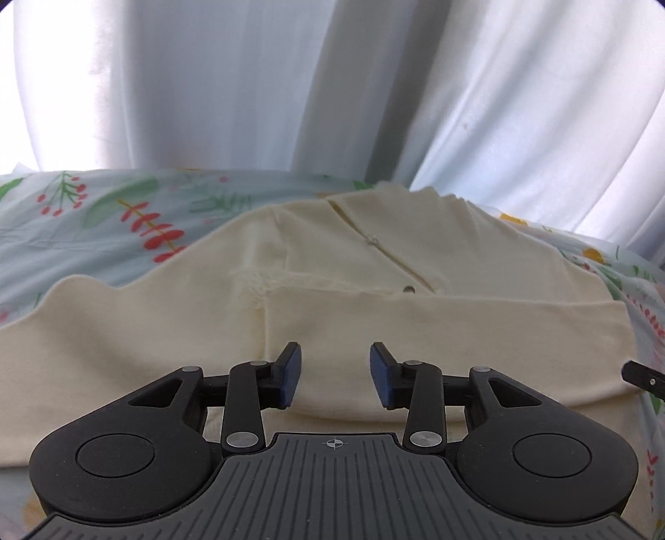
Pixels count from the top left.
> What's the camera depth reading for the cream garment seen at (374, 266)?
That's 23.4cm.
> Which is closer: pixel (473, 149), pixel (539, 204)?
That would be pixel (473, 149).
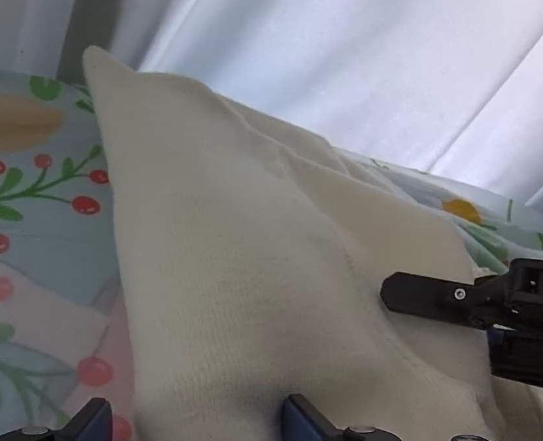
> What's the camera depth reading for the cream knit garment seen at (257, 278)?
That's 15.9cm.
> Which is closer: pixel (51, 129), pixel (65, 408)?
That would be pixel (65, 408).
